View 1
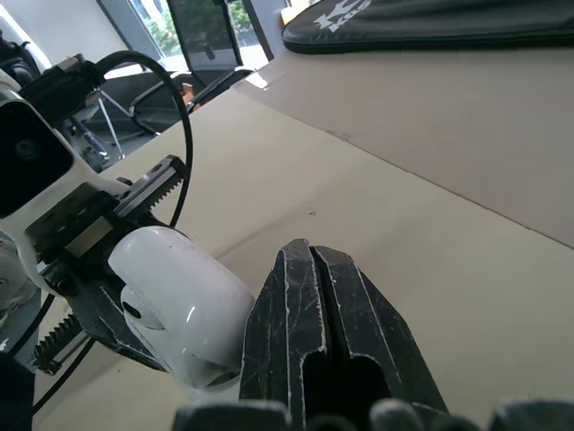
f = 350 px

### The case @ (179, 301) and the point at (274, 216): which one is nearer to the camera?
When the case @ (179, 301) and the point at (274, 216) are compared by distance to the camera, the closer is the case @ (179, 301).

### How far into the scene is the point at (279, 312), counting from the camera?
The camera sees the point at (279, 312) at a depth of 6.5 cm.

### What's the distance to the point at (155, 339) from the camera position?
From the lens, the point at (155, 339) is about 11.1 cm away.

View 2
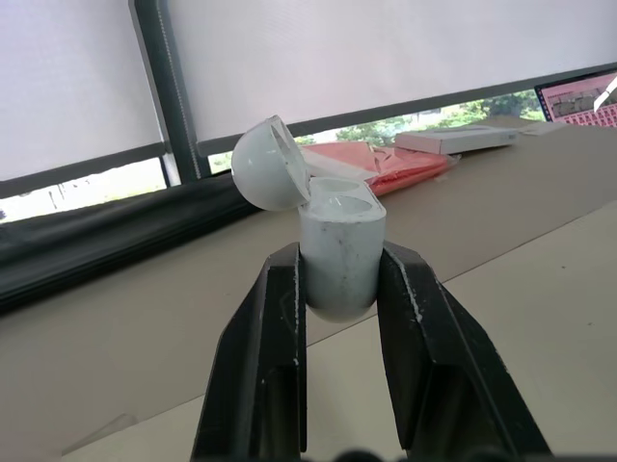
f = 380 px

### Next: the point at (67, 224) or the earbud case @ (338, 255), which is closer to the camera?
From the camera's viewpoint, the closer of the point at (67, 224) and the earbud case @ (338, 255) is the earbud case @ (338, 255).

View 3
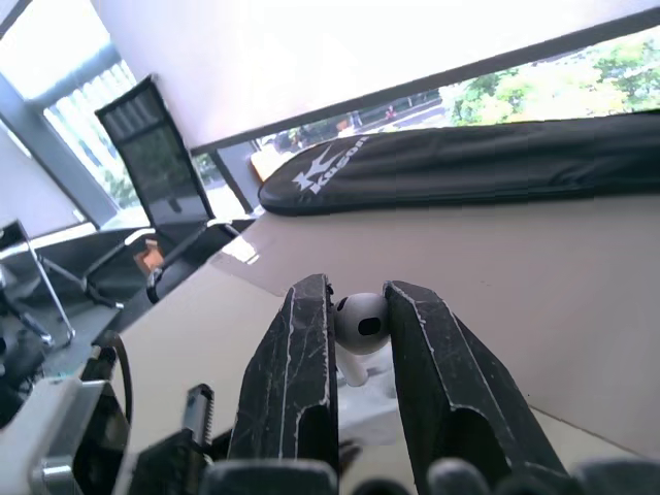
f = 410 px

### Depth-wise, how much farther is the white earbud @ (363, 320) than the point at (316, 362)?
Subtracting the depth of the point at (316, 362) from that of the white earbud @ (363, 320) gives 3.1 cm.

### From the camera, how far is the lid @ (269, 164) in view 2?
Seen from the camera, the lid @ (269, 164) in view 2 lies at a depth of 8.0 cm.

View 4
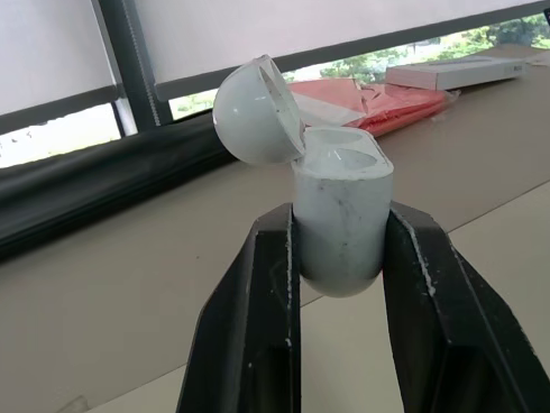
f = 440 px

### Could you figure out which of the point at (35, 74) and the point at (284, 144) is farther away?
Of the point at (35, 74) and the point at (284, 144), the one farther from the camera is the point at (35, 74).

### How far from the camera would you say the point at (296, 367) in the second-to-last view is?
From the lens, the point at (296, 367) in the second-to-last view is about 6.3 cm away.

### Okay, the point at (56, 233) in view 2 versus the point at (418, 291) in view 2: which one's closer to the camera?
Comparing the point at (56, 233) in view 2 with the point at (418, 291) in view 2, the nearer to the camera is the point at (418, 291) in view 2.

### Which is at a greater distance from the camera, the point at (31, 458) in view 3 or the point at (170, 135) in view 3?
Of the point at (31, 458) in view 3 and the point at (170, 135) in view 3, the camera is farther from the point at (170, 135) in view 3.

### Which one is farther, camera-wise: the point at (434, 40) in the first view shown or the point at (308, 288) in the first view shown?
Ranking the point at (434, 40) in the first view shown and the point at (308, 288) in the first view shown by depth, the farther comes out as the point at (434, 40) in the first view shown.

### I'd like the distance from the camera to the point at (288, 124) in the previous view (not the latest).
Looking through the camera, the point at (288, 124) in the previous view (not the latest) is about 105.8 cm away.

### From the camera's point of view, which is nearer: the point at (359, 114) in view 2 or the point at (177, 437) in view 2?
Depth-wise, of the point at (359, 114) in view 2 and the point at (177, 437) in view 2, the nearer is the point at (177, 437) in view 2.

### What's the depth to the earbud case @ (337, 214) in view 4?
From where the picture was taken, the earbud case @ (337, 214) in view 4 is about 8.1 cm away.

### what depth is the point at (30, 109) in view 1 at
As far as I can tell, the point at (30, 109) in view 1 is 13.1 cm from the camera.

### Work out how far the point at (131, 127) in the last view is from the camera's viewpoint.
The range from the camera to the point at (131, 127) in the last view is 74.7 cm.

